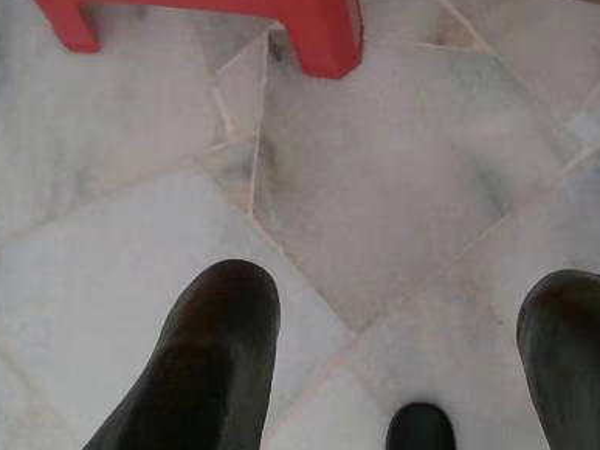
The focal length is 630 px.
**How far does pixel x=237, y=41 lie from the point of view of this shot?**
72.8 cm

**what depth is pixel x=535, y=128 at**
66.6 cm

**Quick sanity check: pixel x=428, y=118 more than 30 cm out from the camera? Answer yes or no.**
Yes

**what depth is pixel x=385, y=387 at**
63.1 cm

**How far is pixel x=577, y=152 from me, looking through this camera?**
65.5 cm

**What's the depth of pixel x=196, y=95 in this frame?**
72.2 cm

